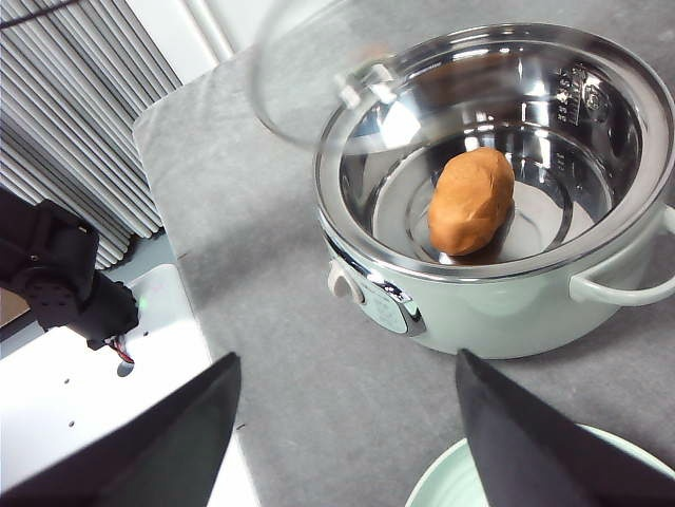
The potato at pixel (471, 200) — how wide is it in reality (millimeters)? 59
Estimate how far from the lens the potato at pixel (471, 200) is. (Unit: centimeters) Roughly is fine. 34
